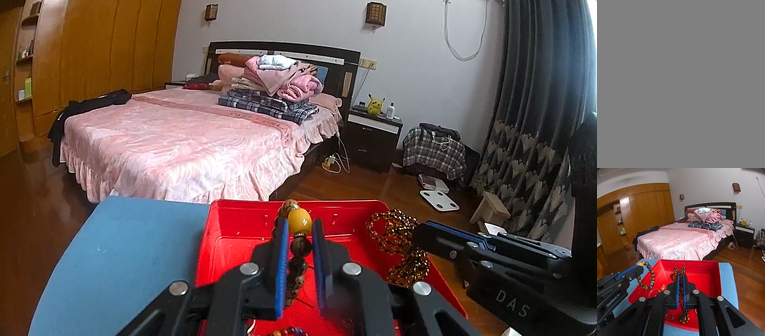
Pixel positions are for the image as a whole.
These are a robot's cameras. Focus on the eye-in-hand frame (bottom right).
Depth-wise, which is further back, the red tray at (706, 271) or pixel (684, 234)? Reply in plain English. That's pixel (684, 234).
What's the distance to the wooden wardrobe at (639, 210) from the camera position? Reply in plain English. Maybe 246.3 cm.
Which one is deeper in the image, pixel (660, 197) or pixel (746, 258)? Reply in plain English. Pixel (660, 197) is further away.
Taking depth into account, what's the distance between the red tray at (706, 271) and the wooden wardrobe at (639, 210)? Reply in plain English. I'd say 322.1 cm.
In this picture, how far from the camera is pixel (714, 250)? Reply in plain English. It's 117.8 cm away.
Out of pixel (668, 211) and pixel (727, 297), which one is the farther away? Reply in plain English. I'd go with pixel (668, 211).
